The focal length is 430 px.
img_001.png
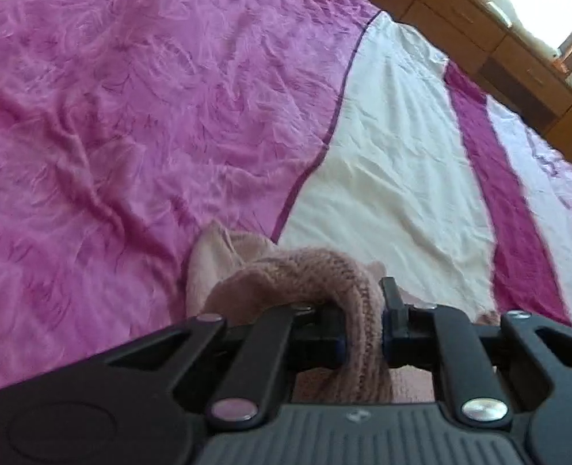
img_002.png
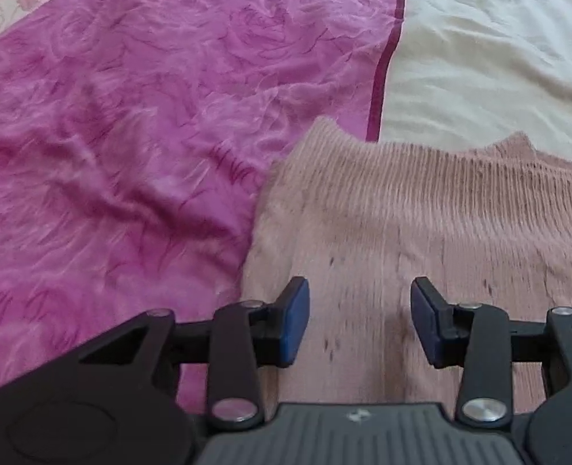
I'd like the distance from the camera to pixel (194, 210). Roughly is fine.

about 221 mm

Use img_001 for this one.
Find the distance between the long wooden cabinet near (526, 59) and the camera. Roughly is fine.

about 2013 mm

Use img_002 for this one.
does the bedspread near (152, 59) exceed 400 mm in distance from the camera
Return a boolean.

false

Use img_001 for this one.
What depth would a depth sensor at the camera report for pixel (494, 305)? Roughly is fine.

about 493 mm

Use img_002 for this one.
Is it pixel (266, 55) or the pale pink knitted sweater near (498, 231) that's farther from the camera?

pixel (266, 55)

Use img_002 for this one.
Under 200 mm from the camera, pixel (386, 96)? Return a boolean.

false

